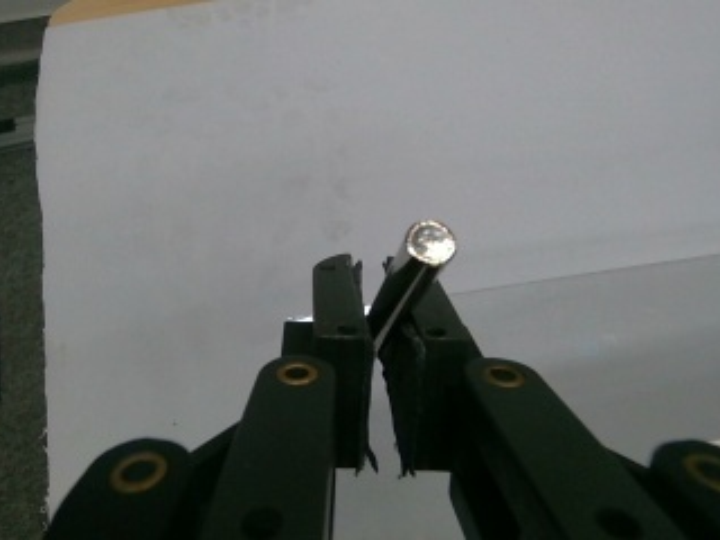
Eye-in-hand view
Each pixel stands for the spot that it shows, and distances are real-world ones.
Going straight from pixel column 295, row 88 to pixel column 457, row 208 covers 107 mm.
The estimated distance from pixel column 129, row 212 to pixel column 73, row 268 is 34 mm.
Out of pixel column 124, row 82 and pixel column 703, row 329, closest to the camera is pixel column 703, row 329.
